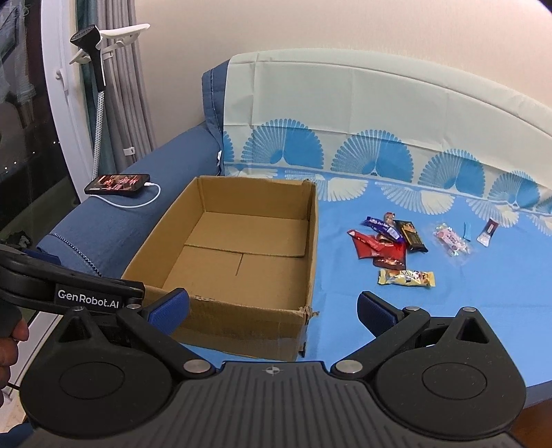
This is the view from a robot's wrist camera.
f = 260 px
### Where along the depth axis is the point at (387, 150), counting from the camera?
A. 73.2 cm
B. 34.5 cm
A.

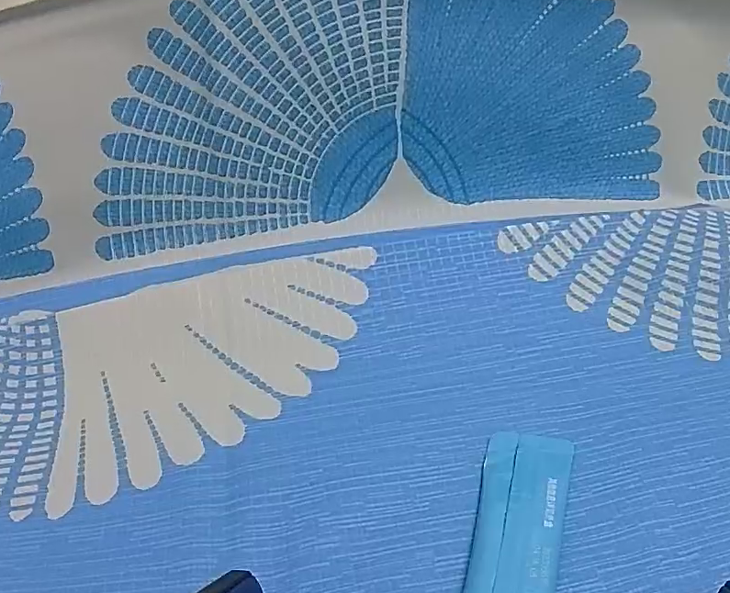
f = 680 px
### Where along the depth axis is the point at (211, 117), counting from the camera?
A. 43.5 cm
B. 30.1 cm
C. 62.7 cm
B.

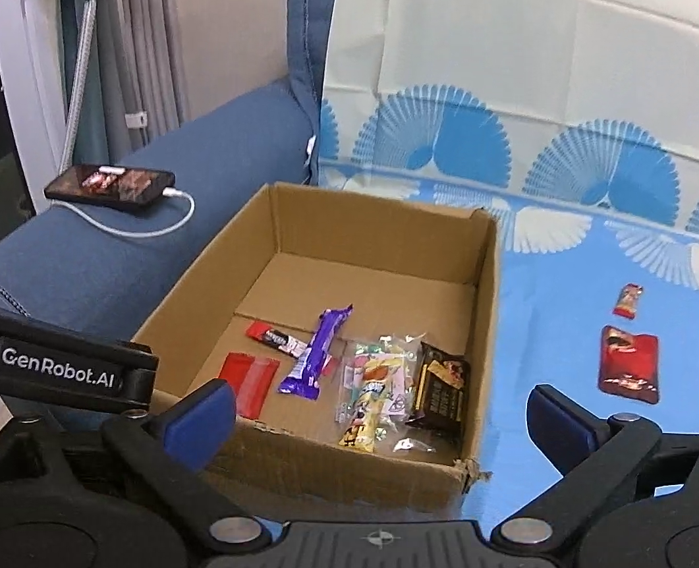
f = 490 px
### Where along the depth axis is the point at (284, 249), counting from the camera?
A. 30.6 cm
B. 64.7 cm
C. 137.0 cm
B.

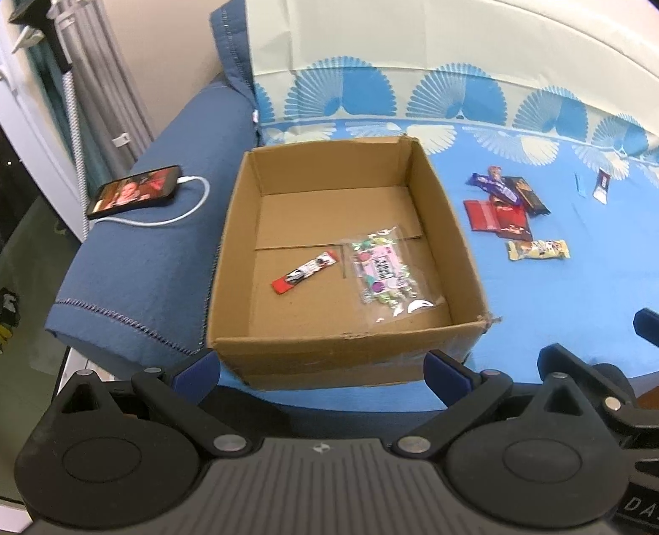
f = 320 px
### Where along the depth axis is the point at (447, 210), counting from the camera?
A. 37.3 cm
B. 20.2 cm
A.

